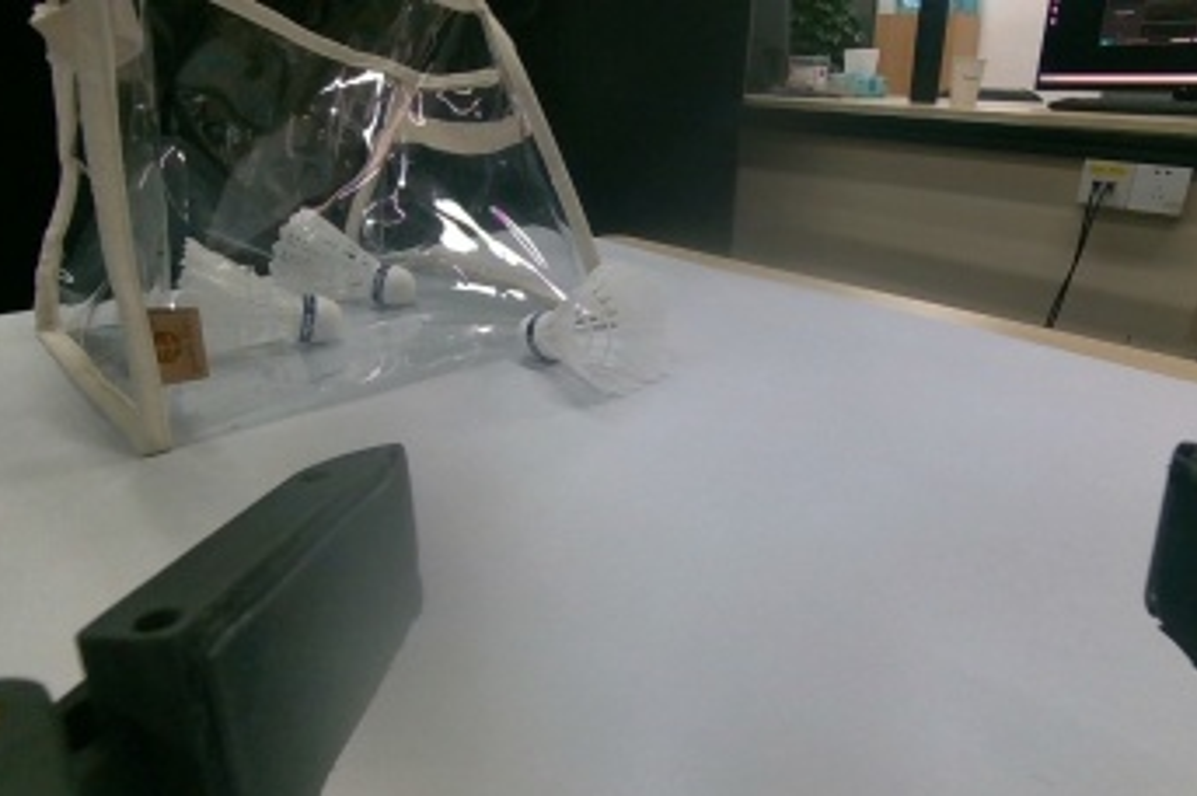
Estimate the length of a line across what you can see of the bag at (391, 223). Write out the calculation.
Real size ~ 28.6 cm
Opposite edges: (49, 227), (583, 221)
Size in the image = sqrt((583 - 49)**2 + (227 - 221)**2) = 534 px
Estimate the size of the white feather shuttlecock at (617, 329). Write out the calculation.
Real size ~ 5.9 cm
Opposite edges: (565, 366), (660, 299)
Size in the image = sqrt((660 - 565)**2 + (366 - 299)**2) = 116 px
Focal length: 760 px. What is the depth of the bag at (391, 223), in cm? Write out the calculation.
Distance = focal length * real size / size in the image = 760 * 28.6 / 534 = 40.7 cm
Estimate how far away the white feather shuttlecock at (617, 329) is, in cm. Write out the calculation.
Distance = focal length * real size / size in the image = 760 * 5.9 / 116 = 38.7 cm
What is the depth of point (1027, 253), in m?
1.442
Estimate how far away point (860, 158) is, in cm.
161.7
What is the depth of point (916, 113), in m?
1.471
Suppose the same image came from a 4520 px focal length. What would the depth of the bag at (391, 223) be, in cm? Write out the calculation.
Distance = focal length * real size / size in the image = 4520 * 28.6 / 534 = 242.1 cm
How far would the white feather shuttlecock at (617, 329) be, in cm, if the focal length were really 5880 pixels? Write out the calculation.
Distance = focal length * real size / size in the image = 5880 * 5.9 / 116 = 299.1 cm
